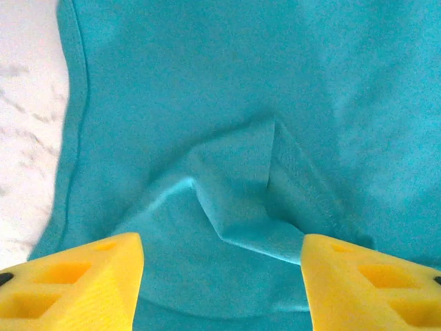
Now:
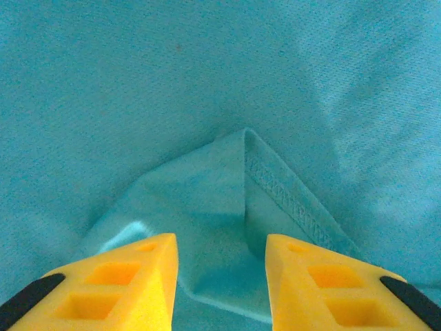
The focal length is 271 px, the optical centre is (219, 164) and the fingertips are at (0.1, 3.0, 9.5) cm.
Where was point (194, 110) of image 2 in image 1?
[237, 101]
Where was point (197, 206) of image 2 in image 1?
[233, 173]
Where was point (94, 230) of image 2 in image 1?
[155, 182]
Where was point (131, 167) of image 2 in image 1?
[187, 138]
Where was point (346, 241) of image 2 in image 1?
[344, 214]
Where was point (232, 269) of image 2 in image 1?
[253, 223]
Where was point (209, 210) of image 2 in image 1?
[241, 177]
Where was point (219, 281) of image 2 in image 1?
[243, 230]
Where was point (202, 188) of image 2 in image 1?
[238, 161]
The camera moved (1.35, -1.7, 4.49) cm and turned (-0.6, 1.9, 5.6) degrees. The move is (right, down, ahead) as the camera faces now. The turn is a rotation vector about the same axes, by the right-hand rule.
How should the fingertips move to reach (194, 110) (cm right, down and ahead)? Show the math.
In image 1: (237, 101)
Lens distortion: small
Without the rotation = (237, 101) rotated by (0.6, -1.9, -5.6) degrees = (222, 97)
Disparity in x = 222 − 194 = 28 px
Pixels from centre = 222 − 219 = 3 px
Depth = (focal length × move right − pixels from centre × move ahead) / disparity = (271 × 1.35 − 3 × 4.49) / 28 = (365.85 − 13.47) / 28 = 352.38 / 28 = 12.6 cm
Right of the camera = (x − centre x) × depth / focal length = (194 − 219) × 12.6 / 271 = -1.2 cm
Down from the camera = (y − centre y) × depth / focal length = (110 − 164) × 12.6 / 271 = -2.5 cm
From the fingertips = (right, down, depth) − fingertips = (-1.2, -2.5, 12.6) − (0.1, 3.0, 9.5) = (-1.3, -5.5, 3.1) cm
Would closing now pinch that exact spot? no
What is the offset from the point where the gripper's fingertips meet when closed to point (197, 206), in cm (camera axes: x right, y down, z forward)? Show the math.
In image 1: (233, 173)
Lens distortion: small
Without the rotation = (233, 173) rotated by (0.6, -1.9, -5.6) degrees = (225, 169)
Disparity in y = 169 − 206 = -37 px
Pixels from centre = 169 − 164 = 5 px
Depth = (focal length × move down − pixels from centre × move ahead) / disparity = (271 × (-1.7) − 5 × 4.49) / (-37) = (-460.7 − 22.45) / (-37) = -483.15 / (-37) = 13.1 cm
Right of the camera = (x − centre x) × depth / focal length = (197 − 219) × 13.1 / 271 = -1.1 cm
Down from the camera = (y − centre y) × depth / focal length = (206 − 164) × 13.1 / 271 = 2.0 cm
From the fingertips = (right, down, depth) − fingertips = (-1.1, 2.0, 13.1) − (0.1, 3.0, 9.5) = (-1.2, -1.0, 3.6) cm
Would closing now pinch that exact spot? no
